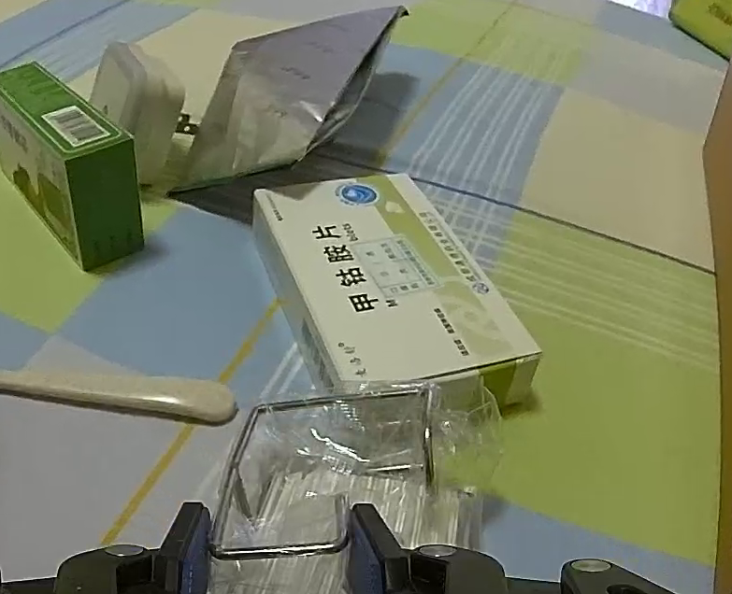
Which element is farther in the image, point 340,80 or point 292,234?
point 340,80

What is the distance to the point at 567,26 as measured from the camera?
58.2 cm

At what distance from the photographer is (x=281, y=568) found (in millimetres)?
123

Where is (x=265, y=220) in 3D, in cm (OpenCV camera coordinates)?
(-4.0, -3.1, 27.9)

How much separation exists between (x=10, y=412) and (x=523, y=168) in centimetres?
29.0

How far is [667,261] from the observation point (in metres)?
0.333

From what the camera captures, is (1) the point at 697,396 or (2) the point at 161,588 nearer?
(2) the point at 161,588

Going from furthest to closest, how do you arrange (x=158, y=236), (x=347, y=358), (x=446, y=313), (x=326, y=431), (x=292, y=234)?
1. (x=158, y=236)
2. (x=292, y=234)
3. (x=446, y=313)
4. (x=347, y=358)
5. (x=326, y=431)

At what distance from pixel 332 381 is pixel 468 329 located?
0.051 meters

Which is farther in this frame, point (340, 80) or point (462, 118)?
point (462, 118)

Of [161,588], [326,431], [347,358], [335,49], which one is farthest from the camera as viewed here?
[335,49]

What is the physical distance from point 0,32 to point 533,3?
18.91 inches

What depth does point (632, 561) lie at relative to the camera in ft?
0.672

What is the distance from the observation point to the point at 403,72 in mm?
460

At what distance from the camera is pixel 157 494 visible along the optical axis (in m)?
0.205

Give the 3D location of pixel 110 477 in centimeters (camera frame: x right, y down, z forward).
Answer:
(-8.1, 5.7, 20.7)

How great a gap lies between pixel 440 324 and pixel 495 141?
0.195 m

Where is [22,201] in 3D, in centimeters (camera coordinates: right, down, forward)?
(-16.8, -5.0, 31.6)

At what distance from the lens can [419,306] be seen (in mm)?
247

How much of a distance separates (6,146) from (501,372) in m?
0.258

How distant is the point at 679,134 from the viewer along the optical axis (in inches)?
17.65

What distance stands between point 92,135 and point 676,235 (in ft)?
0.957

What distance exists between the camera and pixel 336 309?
241mm
